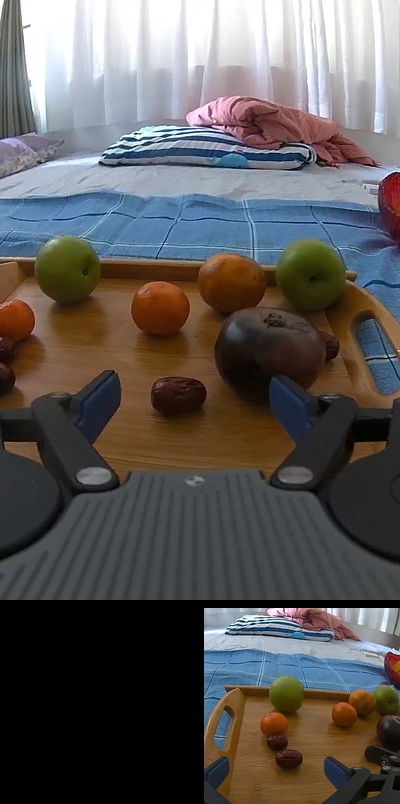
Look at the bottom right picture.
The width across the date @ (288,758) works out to 3.1 cm.
